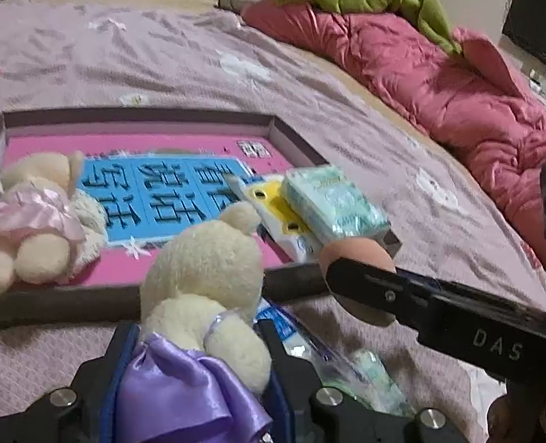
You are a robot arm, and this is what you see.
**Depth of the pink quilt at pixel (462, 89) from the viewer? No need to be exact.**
approx. 773 mm

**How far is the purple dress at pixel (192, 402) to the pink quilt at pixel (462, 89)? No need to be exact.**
approx. 949 mm

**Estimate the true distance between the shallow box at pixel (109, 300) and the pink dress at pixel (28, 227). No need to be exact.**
approx. 54 mm

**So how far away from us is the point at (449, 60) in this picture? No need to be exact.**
approx. 849 mm

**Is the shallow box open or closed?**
The shallow box is open at the top.

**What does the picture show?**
A black gripper is at a plush toy in purple cloth, in front of a shallow box holding another plush toy and a packet, on a patterned bedspread.

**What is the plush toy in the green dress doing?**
Its dress is purple, not green; it's in the gripper.

